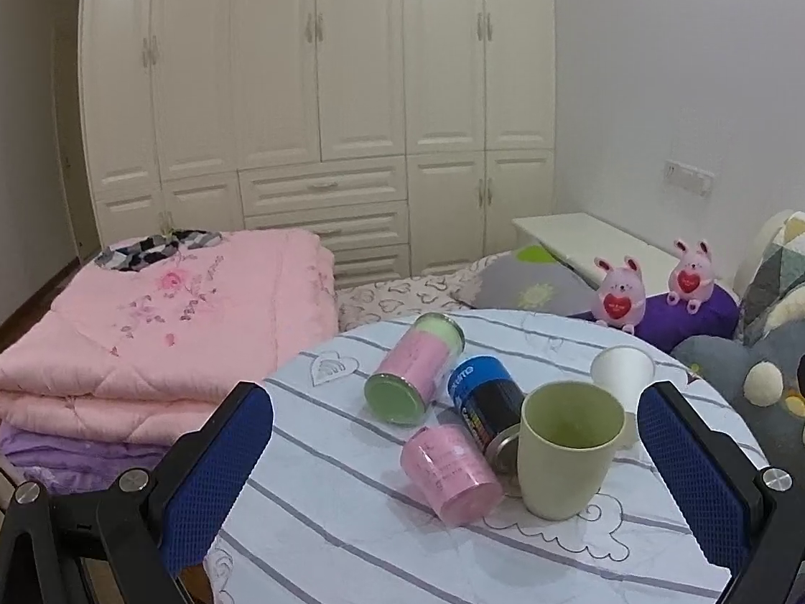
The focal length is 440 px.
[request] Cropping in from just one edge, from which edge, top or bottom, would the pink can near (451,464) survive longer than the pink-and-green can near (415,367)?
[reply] top
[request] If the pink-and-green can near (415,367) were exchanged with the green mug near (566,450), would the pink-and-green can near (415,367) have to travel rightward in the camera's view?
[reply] yes
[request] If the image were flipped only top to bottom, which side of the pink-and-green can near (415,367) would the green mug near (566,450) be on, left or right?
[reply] right
